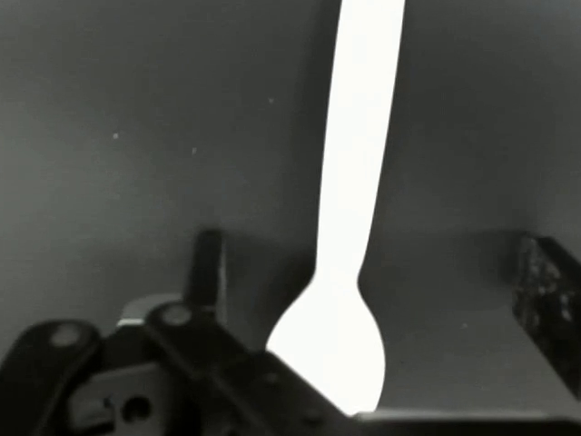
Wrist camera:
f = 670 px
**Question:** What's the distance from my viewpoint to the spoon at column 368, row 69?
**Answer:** about 5.9 in

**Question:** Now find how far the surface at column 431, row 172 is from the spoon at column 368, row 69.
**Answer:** about 1.2 in

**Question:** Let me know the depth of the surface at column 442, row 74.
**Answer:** about 6.0 in

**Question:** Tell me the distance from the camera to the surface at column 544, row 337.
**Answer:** about 6.2 in

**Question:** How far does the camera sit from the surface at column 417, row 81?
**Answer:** about 6.1 in

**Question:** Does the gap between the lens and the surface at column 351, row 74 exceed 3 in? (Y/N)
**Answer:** Y

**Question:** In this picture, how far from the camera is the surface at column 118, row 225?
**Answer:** about 6.5 in

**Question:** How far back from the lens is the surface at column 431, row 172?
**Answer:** about 6.5 in

